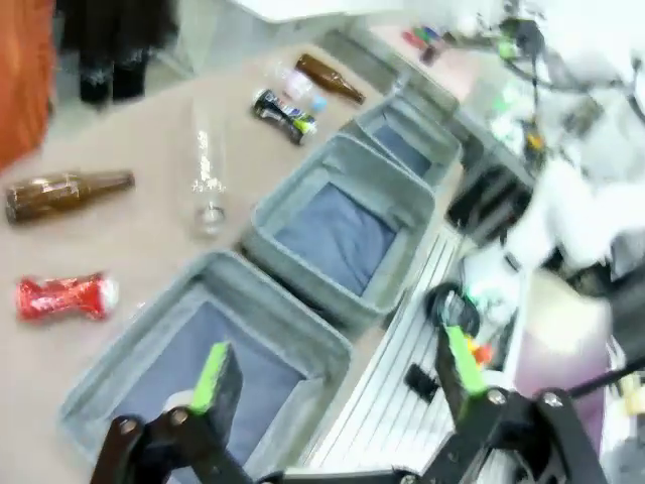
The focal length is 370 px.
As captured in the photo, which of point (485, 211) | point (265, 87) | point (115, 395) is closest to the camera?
point (115, 395)

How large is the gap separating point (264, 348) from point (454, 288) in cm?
57.8

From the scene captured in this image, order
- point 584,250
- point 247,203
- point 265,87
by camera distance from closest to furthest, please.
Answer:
1. point 247,203
2. point 584,250
3. point 265,87

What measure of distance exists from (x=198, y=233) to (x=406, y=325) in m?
0.489

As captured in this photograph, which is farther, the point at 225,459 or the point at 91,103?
the point at 91,103

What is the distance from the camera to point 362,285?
0.586m

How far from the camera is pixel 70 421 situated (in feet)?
0.855

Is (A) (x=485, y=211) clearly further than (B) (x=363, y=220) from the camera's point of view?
Yes

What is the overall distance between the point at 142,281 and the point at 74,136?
0.290 meters

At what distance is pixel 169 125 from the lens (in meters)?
0.585

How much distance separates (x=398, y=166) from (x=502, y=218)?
1.565 meters

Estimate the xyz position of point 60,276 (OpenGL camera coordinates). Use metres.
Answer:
(-0.329, -0.037, -0.376)

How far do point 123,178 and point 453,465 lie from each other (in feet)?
1.668

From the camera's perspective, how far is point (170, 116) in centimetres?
59.7

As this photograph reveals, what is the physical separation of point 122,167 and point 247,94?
340 millimetres

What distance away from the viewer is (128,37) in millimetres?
1031

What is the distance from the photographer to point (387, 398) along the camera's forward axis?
656 millimetres

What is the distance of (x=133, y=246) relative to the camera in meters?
0.448

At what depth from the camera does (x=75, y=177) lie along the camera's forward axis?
401mm

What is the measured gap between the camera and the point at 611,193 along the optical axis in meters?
0.595

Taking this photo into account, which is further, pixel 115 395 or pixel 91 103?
pixel 91 103

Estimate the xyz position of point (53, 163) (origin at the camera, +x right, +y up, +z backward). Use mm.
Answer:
(-411, 128, -442)

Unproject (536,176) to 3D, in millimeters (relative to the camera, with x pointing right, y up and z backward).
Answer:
(1197, 394, -1784)
